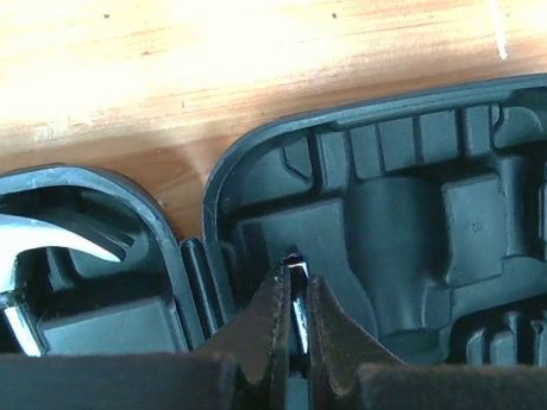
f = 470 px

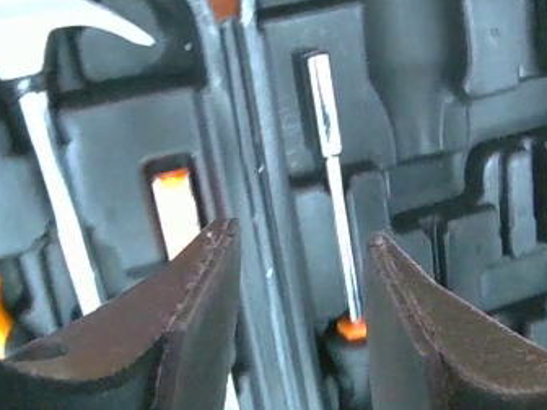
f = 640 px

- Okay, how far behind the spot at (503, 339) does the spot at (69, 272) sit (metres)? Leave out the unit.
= 0.112
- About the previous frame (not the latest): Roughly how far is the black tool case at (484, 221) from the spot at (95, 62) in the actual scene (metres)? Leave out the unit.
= 0.135
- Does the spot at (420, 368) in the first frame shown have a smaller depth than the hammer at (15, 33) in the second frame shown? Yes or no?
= Yes
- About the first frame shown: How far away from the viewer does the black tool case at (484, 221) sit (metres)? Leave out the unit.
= 0.152
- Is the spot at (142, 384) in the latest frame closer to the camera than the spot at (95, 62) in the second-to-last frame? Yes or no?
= Yes
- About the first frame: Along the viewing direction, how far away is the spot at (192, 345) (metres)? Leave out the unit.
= 0.142
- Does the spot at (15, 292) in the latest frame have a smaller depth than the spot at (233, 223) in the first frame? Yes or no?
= No
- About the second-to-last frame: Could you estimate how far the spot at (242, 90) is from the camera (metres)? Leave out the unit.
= 0.155
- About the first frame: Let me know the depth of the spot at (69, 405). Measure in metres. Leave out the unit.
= 0.032
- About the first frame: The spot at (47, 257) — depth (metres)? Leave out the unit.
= 0.152
